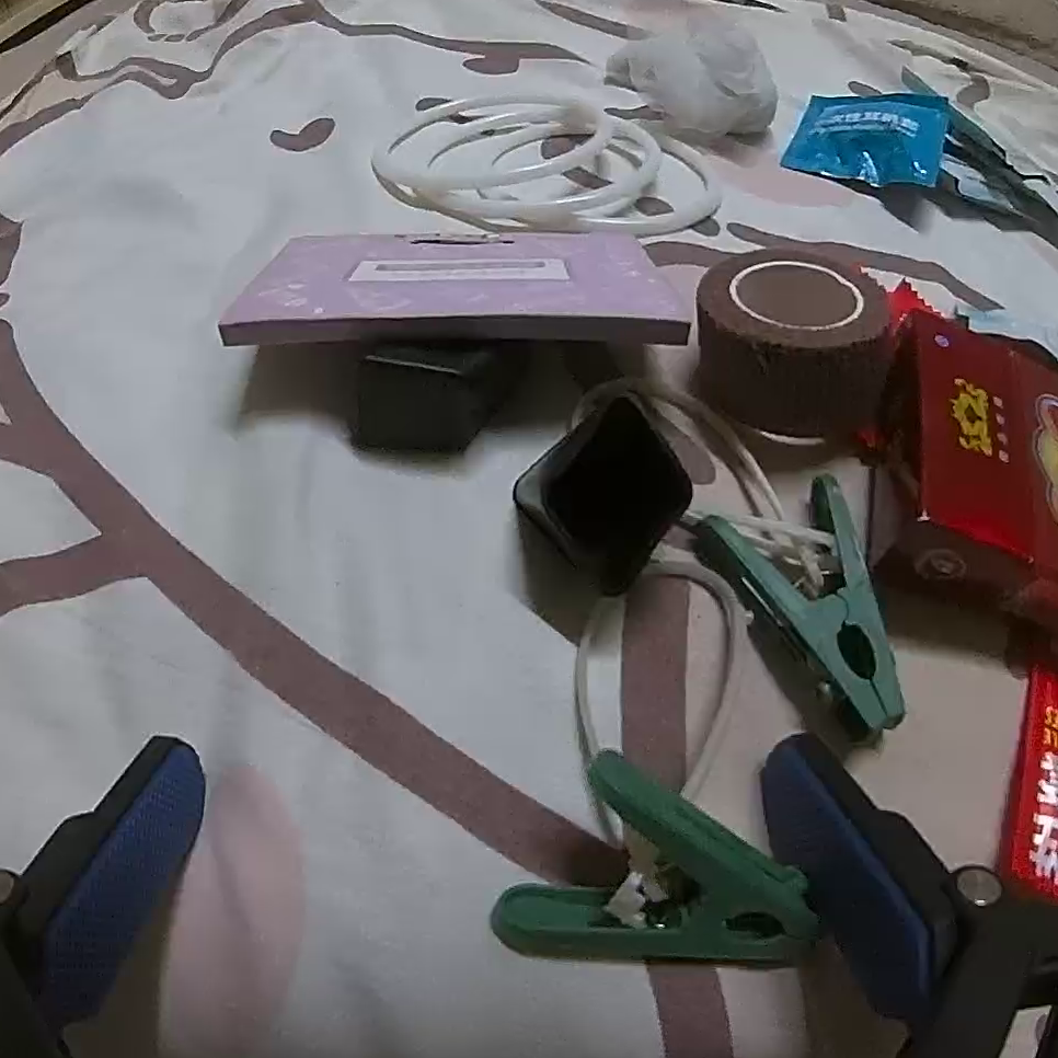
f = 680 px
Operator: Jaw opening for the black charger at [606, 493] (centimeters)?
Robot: 2.3cm
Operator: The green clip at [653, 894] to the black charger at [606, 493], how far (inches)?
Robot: Around 2.4in.
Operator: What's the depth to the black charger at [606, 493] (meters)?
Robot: The camera is 0.105m from the black charger at [606, 493].
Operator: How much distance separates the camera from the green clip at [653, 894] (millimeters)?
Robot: It's about 85mm away.
